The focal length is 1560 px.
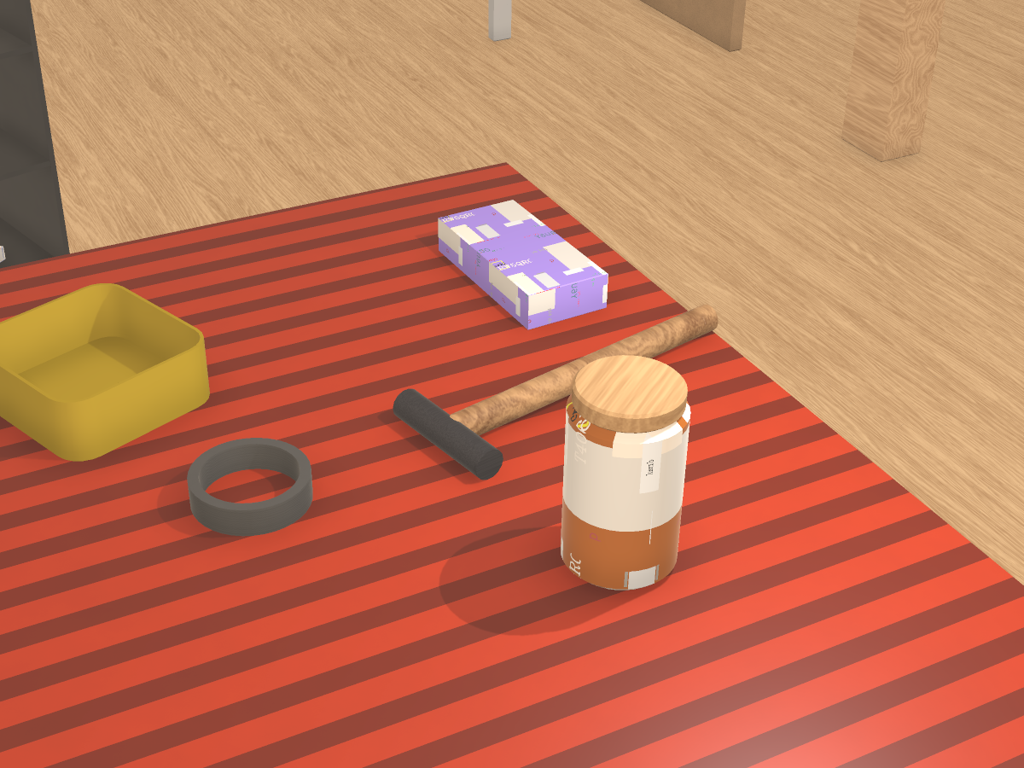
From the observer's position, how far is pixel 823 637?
3.501 ft

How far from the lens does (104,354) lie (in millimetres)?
1354

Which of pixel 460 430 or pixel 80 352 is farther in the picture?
pixel 80 352

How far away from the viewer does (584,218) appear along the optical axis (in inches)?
137.64

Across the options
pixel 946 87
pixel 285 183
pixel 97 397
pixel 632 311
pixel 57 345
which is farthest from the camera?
pixel 946 87

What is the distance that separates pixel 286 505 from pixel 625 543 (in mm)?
258

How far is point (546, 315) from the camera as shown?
1407mm

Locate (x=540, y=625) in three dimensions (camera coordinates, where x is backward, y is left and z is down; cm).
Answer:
(-107.3, -2.0, 16.6)

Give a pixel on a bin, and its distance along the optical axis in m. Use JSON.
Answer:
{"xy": [94, 359], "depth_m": 1.347}

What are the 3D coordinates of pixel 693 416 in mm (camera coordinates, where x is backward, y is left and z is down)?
(-1293, -151, 27)

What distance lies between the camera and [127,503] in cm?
118.2

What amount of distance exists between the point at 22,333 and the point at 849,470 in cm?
69.4

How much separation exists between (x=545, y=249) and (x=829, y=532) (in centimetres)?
43.0

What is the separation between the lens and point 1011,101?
410.6 cm

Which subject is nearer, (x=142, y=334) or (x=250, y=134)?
(x=142, y=334)

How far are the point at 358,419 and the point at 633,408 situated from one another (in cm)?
32.6

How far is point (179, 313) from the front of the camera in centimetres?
142.1

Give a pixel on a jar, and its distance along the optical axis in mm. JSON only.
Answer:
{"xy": [624, 471], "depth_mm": 1041}

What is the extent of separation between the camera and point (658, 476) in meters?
1.05
